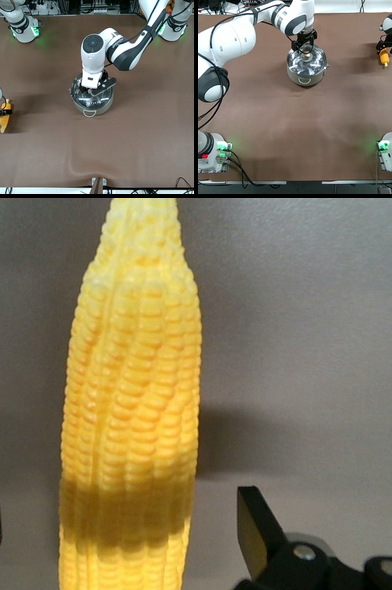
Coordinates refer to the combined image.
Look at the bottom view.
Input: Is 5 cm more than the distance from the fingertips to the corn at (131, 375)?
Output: no
